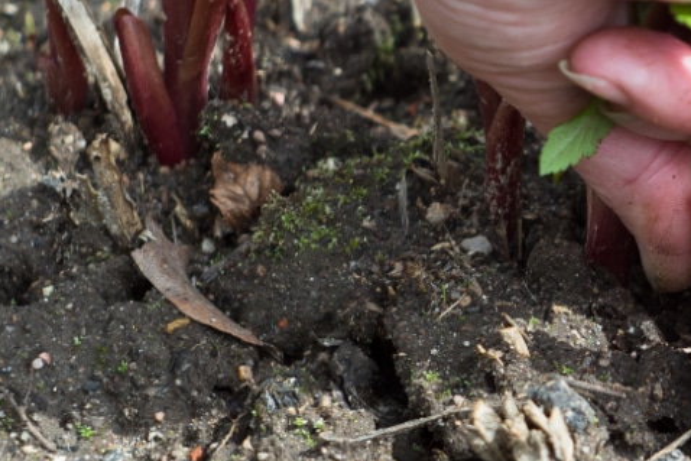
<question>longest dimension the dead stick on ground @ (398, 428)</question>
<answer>31 mm</answer>
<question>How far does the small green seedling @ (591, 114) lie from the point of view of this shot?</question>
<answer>426 mm</answer>
